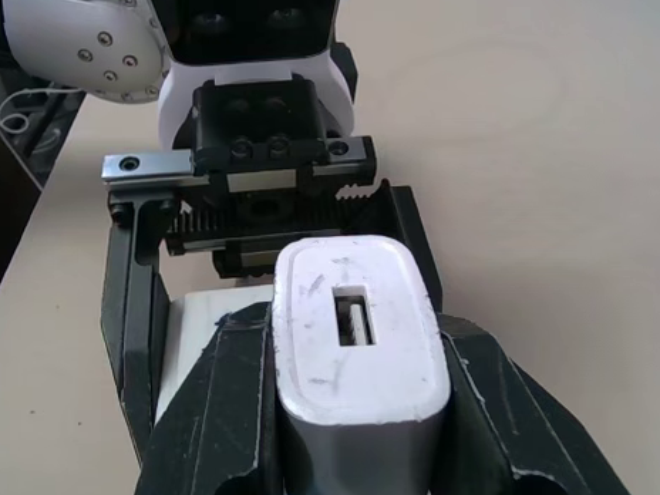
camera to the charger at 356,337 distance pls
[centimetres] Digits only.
7.8

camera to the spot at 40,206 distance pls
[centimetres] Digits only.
27.7

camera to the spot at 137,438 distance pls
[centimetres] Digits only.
12.9

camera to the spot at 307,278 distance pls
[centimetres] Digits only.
8.4

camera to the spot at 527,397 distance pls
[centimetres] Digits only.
6.9

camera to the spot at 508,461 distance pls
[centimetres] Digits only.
6.1

